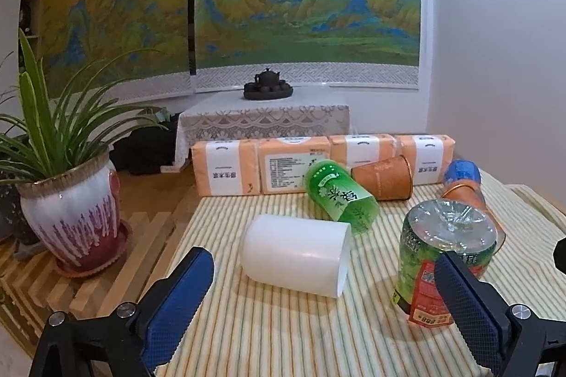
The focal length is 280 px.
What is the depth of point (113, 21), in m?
1.365
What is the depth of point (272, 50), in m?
1.651
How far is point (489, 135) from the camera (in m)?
1.250
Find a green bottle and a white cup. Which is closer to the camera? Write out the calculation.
Green bottle: at (342, 197), depth ≈ 34.8 cm
White cup: at (295, 255), depth ≈ 23.8 cm
Depths: 23.8 < 34.8
Closer: white cup
